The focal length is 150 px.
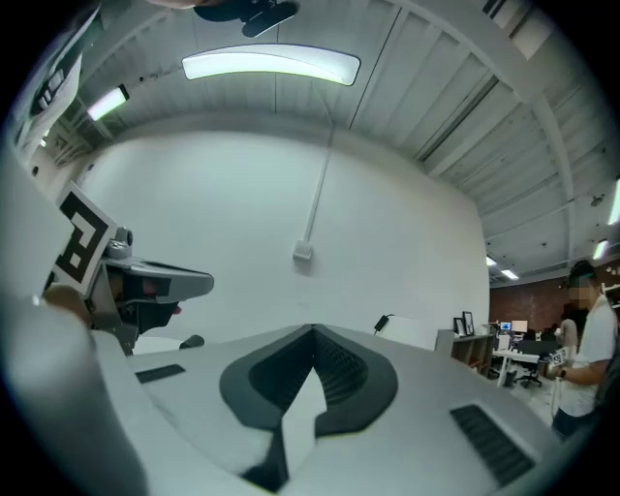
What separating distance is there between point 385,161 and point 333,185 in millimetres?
594

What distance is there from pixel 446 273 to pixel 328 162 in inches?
46.64

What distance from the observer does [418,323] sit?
39.7cm

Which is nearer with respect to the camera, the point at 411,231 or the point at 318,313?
the point at 318,313

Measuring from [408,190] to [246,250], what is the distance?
1.225m

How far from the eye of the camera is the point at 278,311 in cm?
65.7

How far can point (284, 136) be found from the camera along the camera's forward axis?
3.097 ft

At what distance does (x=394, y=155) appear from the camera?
1.083 meters

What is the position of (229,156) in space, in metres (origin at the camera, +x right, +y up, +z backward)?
(-0.576, 0.659, -0.834)

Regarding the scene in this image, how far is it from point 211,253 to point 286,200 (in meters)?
0.500

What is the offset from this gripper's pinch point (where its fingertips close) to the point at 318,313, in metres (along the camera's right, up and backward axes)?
(0.037, -0.251, -0.574)

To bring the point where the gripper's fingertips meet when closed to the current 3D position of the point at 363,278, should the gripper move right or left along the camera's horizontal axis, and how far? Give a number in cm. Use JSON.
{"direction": "right", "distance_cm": 28.5}

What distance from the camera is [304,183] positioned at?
851 mm

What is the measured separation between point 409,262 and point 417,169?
3.127 ft

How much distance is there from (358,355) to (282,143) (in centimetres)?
122.0

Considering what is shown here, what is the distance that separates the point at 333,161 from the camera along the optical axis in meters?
0.936

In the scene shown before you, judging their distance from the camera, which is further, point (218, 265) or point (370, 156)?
point (370, 156)

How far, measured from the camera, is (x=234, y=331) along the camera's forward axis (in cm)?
60.2

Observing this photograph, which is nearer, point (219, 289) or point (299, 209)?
point (219, 289)

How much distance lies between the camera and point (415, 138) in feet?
3.193

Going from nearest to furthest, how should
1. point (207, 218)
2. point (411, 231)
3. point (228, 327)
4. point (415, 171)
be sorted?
1. point (228, 327)
2. point (207, 218)
3. point (411, 231)
4. point (415, 171)

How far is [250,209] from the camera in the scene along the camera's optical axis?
761mm

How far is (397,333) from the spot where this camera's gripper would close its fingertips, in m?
0.475

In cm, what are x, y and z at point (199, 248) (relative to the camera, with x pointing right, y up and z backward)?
(-60.4, 1.4, -67.0)

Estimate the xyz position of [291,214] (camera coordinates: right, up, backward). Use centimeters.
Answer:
(-11.5, 20.1, -78.7)

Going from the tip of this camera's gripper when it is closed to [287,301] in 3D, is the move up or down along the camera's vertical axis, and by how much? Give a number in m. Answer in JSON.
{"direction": "down", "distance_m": 0.190}

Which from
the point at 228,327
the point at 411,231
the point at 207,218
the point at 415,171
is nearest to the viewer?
the point at 228,327
